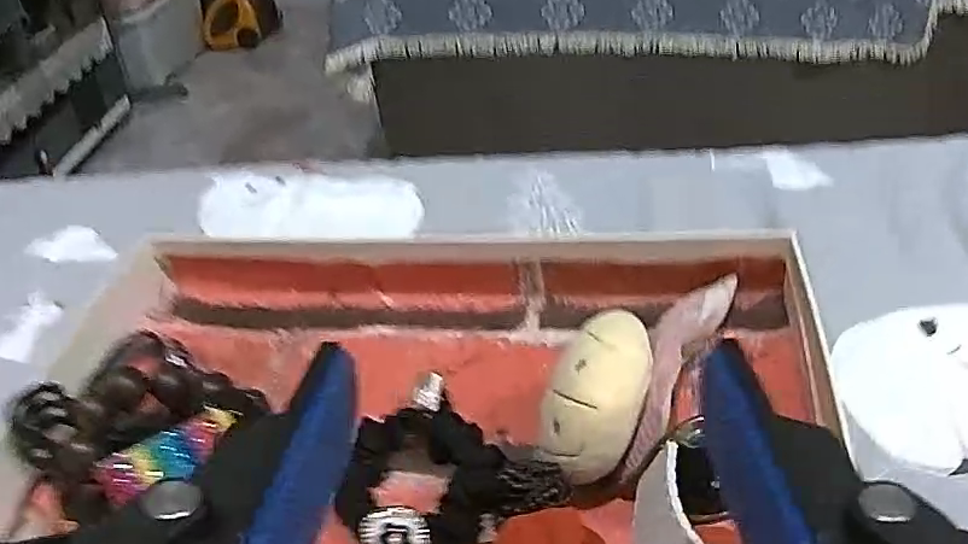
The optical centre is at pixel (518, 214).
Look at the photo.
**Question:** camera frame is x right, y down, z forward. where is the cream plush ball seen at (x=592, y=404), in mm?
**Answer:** 22, 73, 226

